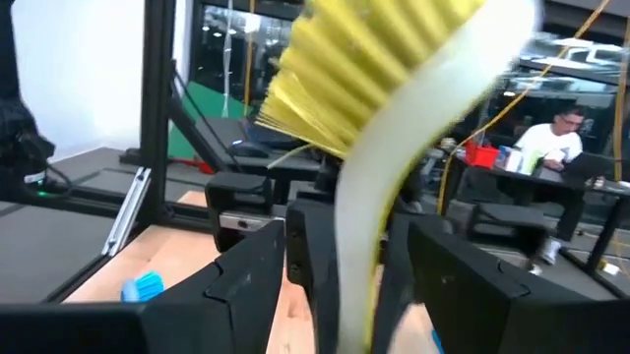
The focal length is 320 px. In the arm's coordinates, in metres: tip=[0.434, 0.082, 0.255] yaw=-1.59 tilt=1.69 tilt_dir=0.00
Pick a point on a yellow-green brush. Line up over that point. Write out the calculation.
Yellow-green brush: pixel (394, 147)
Going straight down, the gripper lands at: (349, 241)
Gap right in the picture ≈ 0.006 m
Gap up in the picture ≈ -0.011 m (measured parallel to the ground, though from here the point appears above the landing spot)
Picture right, in the arm's axes = (cos(yaw), sin(yaw)) = (cos(-1.59), sin(-1.59)) = (-0.019, -1.000)
Picture up, in the arm's axes = (-sin(yaw), cos(yaw)) = (1.000, -0.019)
Move = gap right × picture right + gap up × picture up = 0.006 × (-0.019, -1.000) + (-0.011) × (1.000, -0.019) = (-0.011, -0.006) m
New position = tip + move = (0.434, 0.082) + (-0.011, -0.006) = (0.423, 0.076) m
Distance to move = √((-0.011)² + (-0.006)²) = 0.013 m
Lined up before the move (within 0.02 m)? 0.013 < 0.02, so yes
